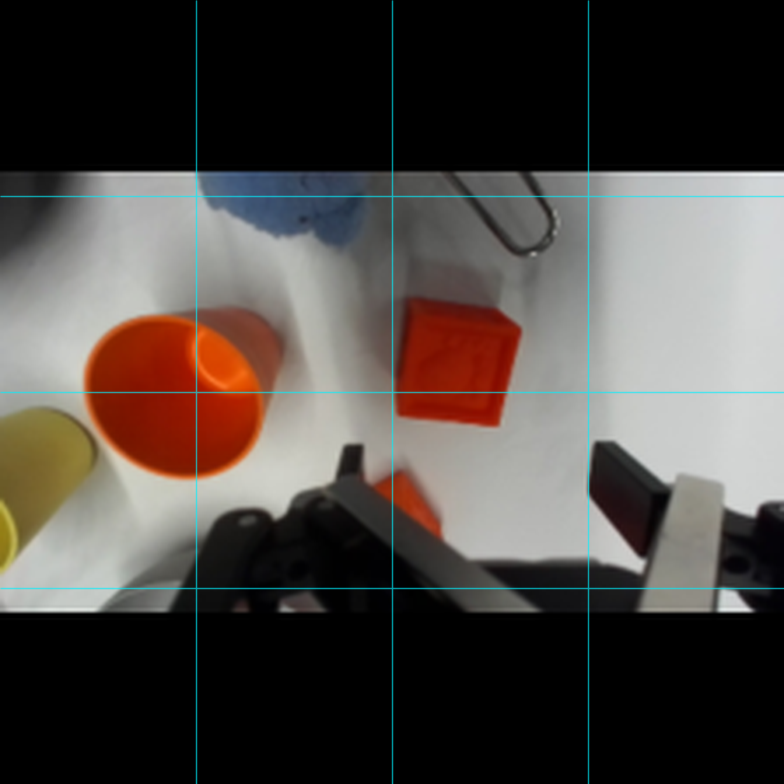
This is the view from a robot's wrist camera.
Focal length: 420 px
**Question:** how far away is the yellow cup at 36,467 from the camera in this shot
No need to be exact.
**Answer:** That's 9 inches.

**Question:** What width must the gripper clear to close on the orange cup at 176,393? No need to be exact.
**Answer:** My estimate is 3 inches.

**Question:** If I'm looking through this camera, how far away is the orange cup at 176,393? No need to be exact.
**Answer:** About 9 inches.

